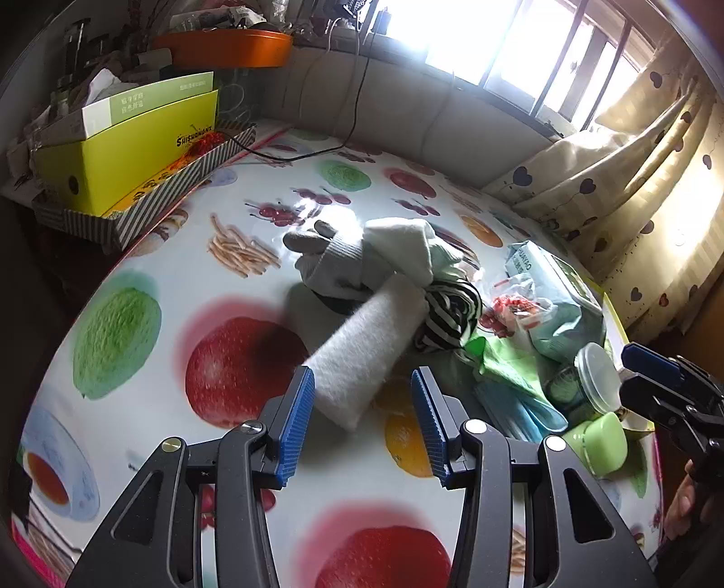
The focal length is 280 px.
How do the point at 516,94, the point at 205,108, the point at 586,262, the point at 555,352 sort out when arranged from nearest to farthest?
the point at 555,352 < the point at 205,108 < the point at 516,94 < the point at 586,262

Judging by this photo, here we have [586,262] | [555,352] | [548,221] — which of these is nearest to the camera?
[555,352]

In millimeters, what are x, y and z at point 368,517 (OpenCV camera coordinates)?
(4, 119, 122)

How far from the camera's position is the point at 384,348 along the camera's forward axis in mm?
162

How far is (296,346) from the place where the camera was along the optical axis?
7.19 inches

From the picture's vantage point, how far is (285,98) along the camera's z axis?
0.48 meters

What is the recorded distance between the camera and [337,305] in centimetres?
21.3

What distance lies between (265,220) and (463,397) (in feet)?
0.78

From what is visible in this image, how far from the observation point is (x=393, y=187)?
15.59 inches

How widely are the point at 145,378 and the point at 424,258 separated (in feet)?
0.65

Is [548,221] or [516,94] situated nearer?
[516,94]

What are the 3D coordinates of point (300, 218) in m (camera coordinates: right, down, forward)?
(-0.062, -0.088, 0.273)

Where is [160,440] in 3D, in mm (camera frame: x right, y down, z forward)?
(-113, 78, 113)

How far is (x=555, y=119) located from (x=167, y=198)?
813 mm

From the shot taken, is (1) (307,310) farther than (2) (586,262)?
No

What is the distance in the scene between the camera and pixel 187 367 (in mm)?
146

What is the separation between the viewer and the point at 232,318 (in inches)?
7.05

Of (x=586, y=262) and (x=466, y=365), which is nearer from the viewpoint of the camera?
(x=466, y=365)

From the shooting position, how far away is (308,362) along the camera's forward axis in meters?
0.15

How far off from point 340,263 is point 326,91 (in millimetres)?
517

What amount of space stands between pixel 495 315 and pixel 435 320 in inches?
4.50

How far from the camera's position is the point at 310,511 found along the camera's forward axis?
0.12 meters

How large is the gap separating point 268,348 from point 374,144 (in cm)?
53.9
